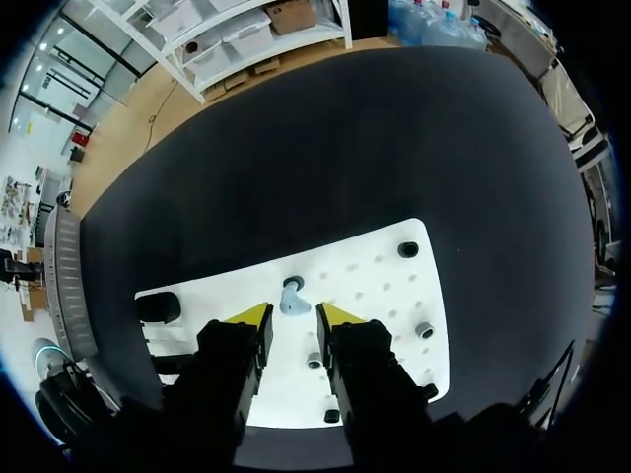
Operator: How much distance separates the camera from the light blue earbud at <294, 300>, in mm?
Robot: The camera is 113 millimetres from the light blue earbud at <294, 300>.
Operator: How much distance separates the camera from the spot at pixel <376, 200>, in mm?
Robot: The camera is 145 millimetres from the spot at pixel <376, 200>.
Operator: How much distance separates the camera from the spot at pixel <441, 226>, in mm?
Robot: The camera is 131 millimetres from the spot at pixel <441, 226>.
Operator: How much distance separates the camera from the spot at pixel <227, 84>, in mm?
Robot: The camera is 1148 millimetres from the spot at pixel <227, 84>.
Operator: How much distance separates the camera from the spot at pixel <354, 204>, in mm?
Robot: The camera is 148 millimetres from the spot at pixel <354, 204>.
